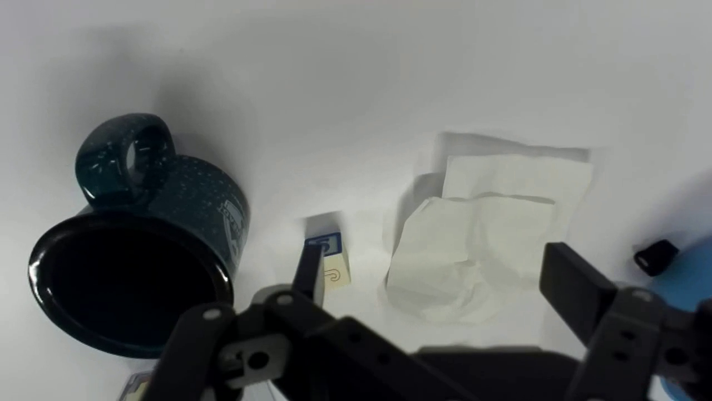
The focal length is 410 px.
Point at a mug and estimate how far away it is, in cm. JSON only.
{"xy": [137, 259], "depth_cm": 27.8}
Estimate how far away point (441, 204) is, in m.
0.299
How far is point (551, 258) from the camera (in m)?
0.152
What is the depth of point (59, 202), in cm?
29.6
